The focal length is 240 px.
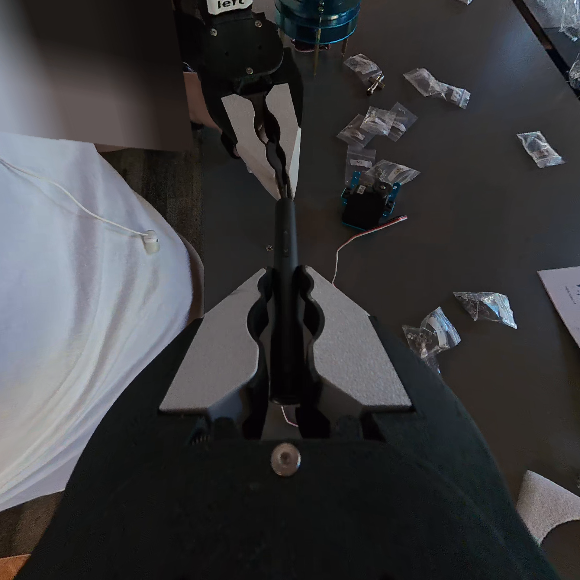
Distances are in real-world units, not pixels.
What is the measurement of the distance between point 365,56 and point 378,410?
1.805 feet

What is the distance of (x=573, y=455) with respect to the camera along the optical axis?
0.746 ft

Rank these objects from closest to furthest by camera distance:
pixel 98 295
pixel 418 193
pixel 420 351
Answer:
1. pixel 98 295
2. pixel 420 351
3. pixel 418 193

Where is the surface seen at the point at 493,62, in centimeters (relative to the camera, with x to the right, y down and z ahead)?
(33.9, -38.0, 40.6)

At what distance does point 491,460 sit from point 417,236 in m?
0.290

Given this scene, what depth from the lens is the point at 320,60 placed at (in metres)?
0.399

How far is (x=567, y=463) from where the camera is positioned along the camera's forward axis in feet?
0.740

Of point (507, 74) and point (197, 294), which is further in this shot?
point (507, 74)

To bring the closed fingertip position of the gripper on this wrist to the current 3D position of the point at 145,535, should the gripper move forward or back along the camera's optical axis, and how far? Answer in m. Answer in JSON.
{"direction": "back", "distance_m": 0.112}

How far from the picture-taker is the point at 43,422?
0.524 feet

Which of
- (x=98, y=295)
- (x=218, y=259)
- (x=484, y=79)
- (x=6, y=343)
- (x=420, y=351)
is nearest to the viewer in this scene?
(x=6, y=343)

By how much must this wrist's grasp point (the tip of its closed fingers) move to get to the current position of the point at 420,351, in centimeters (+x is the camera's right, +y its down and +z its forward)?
(13.6, 7.7, 9.8)

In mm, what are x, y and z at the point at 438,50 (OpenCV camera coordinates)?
(251, -404, 411)

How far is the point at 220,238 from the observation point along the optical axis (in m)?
0.294

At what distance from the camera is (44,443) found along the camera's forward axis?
0.168 meters

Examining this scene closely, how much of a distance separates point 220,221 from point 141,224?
0.295 feet

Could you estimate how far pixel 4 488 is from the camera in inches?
6.38

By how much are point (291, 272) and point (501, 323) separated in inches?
10.42

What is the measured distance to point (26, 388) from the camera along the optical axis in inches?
5.58

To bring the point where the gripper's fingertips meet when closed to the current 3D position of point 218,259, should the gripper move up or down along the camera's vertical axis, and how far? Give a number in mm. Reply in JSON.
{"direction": "up", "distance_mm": 23}

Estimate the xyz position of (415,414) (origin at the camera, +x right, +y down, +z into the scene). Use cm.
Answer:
(3.2, 3.2, 6.2)

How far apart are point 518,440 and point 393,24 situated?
0.648m

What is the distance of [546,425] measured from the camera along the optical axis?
23.5 cm

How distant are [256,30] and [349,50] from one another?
11.35 inches

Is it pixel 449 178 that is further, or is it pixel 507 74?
pixel 507 74

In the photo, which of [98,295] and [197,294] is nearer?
[98,295]

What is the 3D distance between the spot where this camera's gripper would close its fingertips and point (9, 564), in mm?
1739
